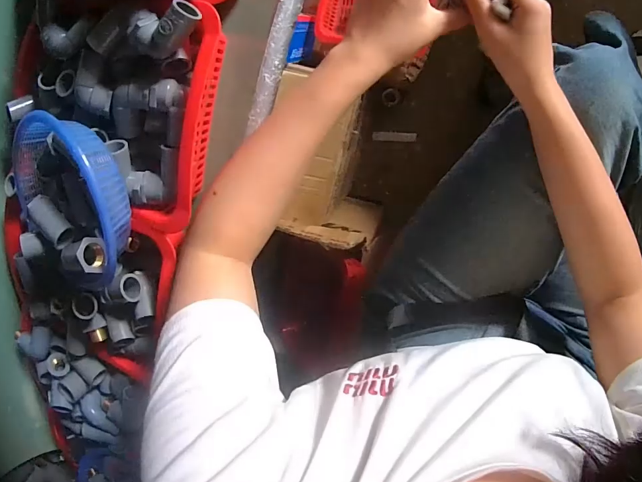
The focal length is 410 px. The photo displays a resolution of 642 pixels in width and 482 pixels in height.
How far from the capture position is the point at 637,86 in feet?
1.022

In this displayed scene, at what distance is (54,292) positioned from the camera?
0.413 m

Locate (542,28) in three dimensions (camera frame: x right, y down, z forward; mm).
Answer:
(189, -176, 275)

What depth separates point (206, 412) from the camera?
0.223 m

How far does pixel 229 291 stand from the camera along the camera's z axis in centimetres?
32.6

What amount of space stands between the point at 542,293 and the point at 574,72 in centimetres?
25.8

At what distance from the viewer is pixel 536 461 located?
0.199 m

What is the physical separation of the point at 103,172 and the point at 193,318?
0.451 feet

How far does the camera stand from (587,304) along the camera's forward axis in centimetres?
33.3

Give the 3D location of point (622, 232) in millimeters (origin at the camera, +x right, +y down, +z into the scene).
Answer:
(272, 2, 296)

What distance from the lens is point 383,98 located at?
931 mm

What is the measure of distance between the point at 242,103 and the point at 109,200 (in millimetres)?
162

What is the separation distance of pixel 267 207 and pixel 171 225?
9.1cm

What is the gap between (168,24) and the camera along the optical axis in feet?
0.875

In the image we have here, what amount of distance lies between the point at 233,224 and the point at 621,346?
35.2 centimetres

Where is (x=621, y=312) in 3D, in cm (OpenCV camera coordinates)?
(26.4, 7.3, 28.7)

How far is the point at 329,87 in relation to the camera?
0.314m
